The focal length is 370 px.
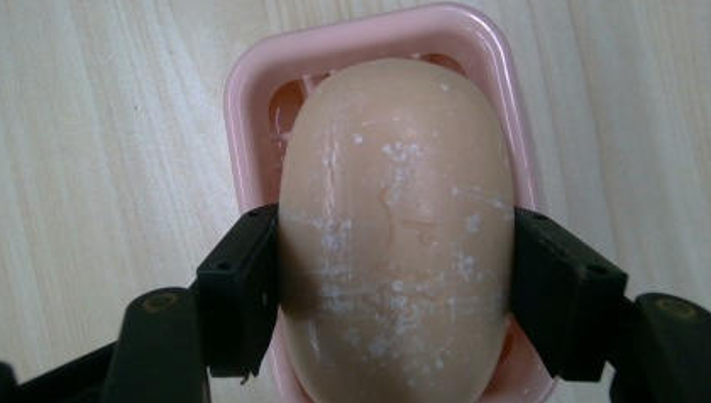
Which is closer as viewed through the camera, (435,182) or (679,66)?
(435,182)

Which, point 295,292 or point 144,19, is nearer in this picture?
point 295,292

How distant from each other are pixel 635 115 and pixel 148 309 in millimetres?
163

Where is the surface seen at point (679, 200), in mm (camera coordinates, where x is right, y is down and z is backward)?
(119, 0, -134)

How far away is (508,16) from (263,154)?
10.4cm

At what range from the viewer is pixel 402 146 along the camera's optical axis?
71 millimetres

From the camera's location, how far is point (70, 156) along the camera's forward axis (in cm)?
14.5

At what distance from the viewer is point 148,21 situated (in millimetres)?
142

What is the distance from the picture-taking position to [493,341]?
3.00 inches

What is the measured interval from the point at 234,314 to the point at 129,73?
0.125m

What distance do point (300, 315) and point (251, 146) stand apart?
2.12 inches

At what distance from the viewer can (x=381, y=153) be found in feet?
0.233

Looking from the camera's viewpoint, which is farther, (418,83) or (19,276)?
(19,276)

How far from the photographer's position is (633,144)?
134mm

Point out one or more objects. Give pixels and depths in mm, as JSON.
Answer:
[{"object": "soap bar", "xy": [395, 227], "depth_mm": 70}, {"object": "dish", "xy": [242, 92], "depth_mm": 107}]

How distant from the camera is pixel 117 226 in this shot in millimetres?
144

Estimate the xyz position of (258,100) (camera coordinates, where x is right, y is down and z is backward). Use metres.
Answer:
(-0.029, -0.030, -0.109)

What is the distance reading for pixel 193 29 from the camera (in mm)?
142
